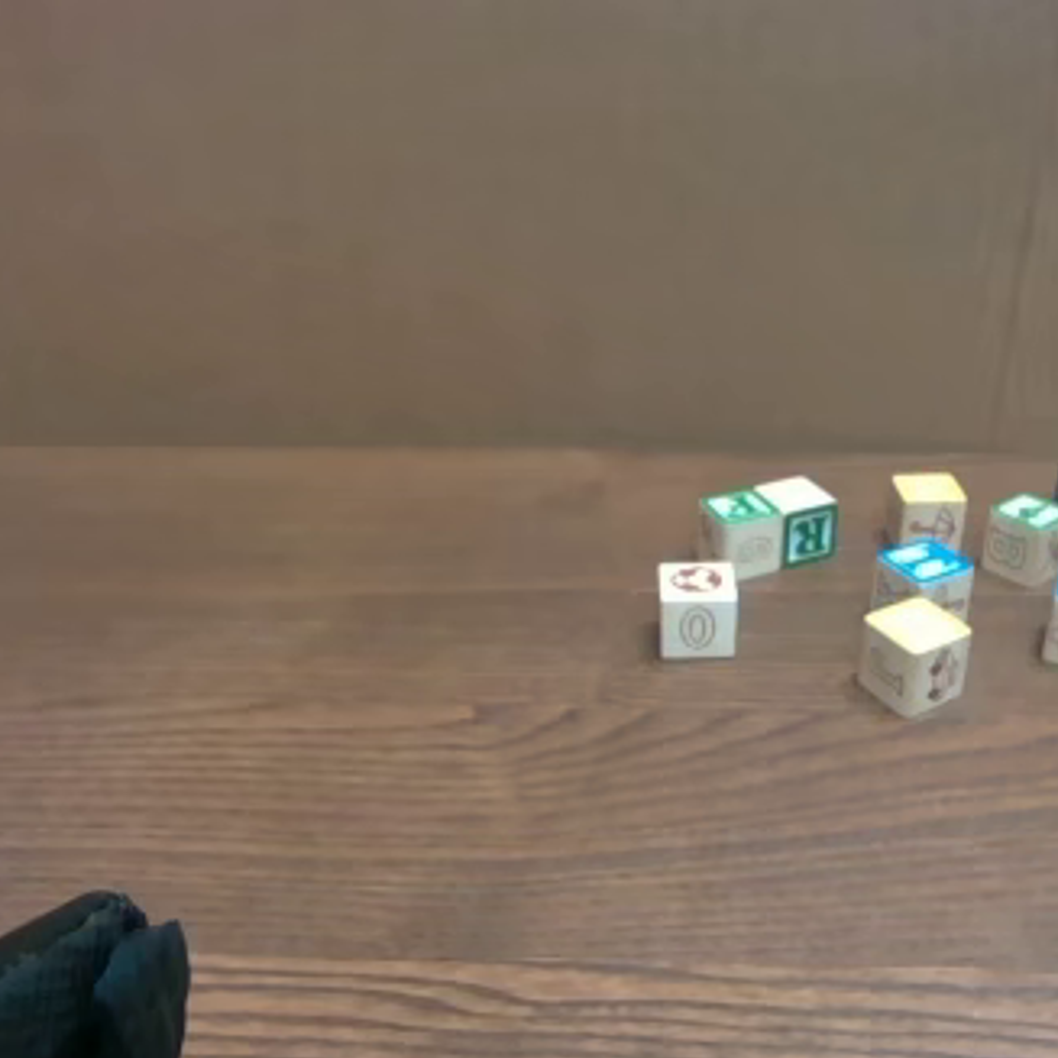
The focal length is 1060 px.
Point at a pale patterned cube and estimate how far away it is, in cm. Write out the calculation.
Location: (697, 584)
Edge pixels: (696, 565), (700, 659)
Size in the image = √((700 - 696)² + (659 - 565)²) = 94 px
Real size ≈ 3.8 cm
Distance = focal length × real size / size in the image = 1060 × 3.8 / 94 = 42.9 cm
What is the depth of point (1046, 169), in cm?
54.3
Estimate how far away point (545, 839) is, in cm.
34.4
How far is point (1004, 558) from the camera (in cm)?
48.6
